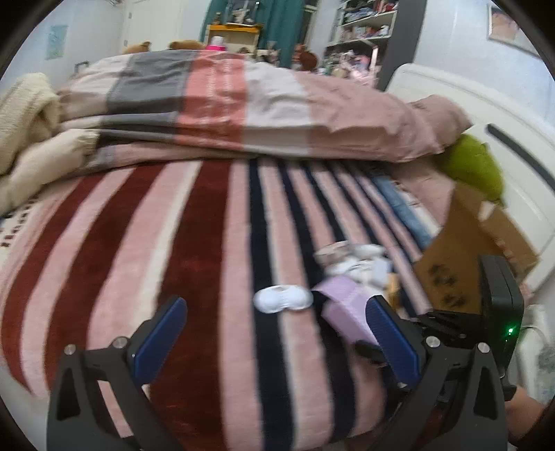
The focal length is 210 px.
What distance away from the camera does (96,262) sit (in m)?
0.202

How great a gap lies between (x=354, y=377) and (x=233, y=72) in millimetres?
696

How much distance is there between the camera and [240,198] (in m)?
0.367

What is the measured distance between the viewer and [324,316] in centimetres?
23.2

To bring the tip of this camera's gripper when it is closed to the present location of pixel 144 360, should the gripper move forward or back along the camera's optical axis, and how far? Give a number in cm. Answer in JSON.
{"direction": "back", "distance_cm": 7.1}

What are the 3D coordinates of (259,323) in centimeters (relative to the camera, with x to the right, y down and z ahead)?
(-1.8, 9.3, 21.1)

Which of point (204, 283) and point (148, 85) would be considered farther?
point (148, 85)

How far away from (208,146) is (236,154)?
2.78 inches

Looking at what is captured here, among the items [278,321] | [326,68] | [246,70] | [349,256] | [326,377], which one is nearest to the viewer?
[326,377]

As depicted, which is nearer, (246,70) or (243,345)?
(243,345)

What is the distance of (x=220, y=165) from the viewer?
0.447 meters

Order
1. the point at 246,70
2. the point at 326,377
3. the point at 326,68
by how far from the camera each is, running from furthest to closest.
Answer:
the point at 326,68 → the point at 246,70 → the point at 326,377

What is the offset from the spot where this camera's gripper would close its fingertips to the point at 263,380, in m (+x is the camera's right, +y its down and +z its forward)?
(-0.012, 0.101, 0.035)

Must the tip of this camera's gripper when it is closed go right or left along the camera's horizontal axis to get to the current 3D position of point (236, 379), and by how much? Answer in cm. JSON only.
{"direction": "left", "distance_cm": 3.7}

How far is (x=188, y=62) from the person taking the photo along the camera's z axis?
39.8cm

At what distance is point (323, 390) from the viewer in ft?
0.546

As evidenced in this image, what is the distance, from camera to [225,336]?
19.0 centimetres

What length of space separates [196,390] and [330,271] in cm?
21.7

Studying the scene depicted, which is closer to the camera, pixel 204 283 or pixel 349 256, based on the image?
pixel 204 283

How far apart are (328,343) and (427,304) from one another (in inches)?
7.77

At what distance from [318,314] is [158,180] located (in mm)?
364

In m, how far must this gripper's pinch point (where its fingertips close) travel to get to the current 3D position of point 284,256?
0.159

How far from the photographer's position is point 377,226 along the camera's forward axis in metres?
0.395

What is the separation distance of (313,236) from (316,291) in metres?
0.104

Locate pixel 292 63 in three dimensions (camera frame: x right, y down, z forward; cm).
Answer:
(19.7, -218.6, 205.7)

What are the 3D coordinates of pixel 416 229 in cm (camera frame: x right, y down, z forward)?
(32.8, -1.2, 42.2)

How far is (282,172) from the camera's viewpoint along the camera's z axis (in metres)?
0.483
